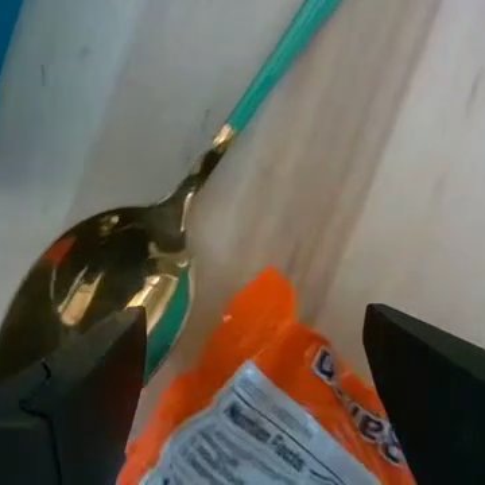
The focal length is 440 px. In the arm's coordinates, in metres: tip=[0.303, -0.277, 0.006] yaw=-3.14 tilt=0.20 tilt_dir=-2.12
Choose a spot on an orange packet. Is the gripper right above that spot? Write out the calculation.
Orange packet: pixel (262, 403)
Spot straight below the gripper: (257, 322)
Offset right in the picture ~ -0.002 m
Offset up in the picture ~ -0.013 m
Picture right, in the arm's axes = (cos(yaw), sin(yaw)) = (cos(-3.14), sin(-3.14)) = (-1.000, -0.002)
Picture up, in the arm's axes = (-sin(yaw), cos(yaw)) = (0.002, -1.000)
Move = offset right * picture right + offset up * picture up = -0.002 * (-1.000, -0.002) + (-0.013) * (0.002, -1.000) = (0.002, 0.013) m
Goal = tip + move = (0.303, -0.277) + (0.002, 0.013) = (0.305, -0.264) m
Length of the move = sqrt(0.002**2 + 0.013**2) = 0.013 m
Lined up (within 0.02 m)? 0.013 < 0.02, so yes
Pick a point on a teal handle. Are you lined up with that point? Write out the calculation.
Teal handle: pixel (264, 84)
Spot straight below the gripper: (257, 322)
Offset right in the picture ~ 0.004 m
Offset up in the picture ~ 0.060 m
Picture right, in the arm's axes = (cos(yaw), sin(yaw)) = (cos(-3.14), sin(-3.14)) = (-1.000, -0.002)
Picture up, in the arm's axes = (-sin(yaw), cos(yaw)) = (0.002, -1.000)
Move = offset right * picture right + offset up * picture up = 0.004 * (-1.000, -0.002) + 0.060 * (0.002, -1.000) = (-0.004, -0.060) m
Goal = tip + move = (0.303, -0.277) + (-0.004, -0.060) = (0.299, -0.337) m
Length of the move = sqrt((-0.004)**2 + (-0.060)**2) = 0.060 m
Lined up (within 0.02 m)? 0.060 >= 0.02, so no
